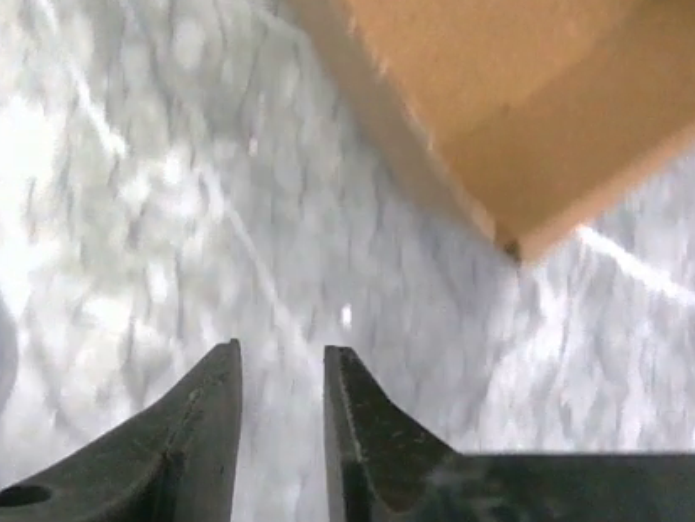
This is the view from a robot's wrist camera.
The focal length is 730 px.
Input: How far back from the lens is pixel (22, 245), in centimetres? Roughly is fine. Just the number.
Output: 15
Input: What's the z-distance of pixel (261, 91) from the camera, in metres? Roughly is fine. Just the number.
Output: 0.16
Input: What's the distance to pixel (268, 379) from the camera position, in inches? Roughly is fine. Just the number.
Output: 7
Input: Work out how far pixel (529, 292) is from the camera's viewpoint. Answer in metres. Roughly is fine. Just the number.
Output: 0.20
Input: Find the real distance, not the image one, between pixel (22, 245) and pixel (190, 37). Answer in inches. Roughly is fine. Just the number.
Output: 2
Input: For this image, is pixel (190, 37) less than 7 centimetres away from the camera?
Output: no
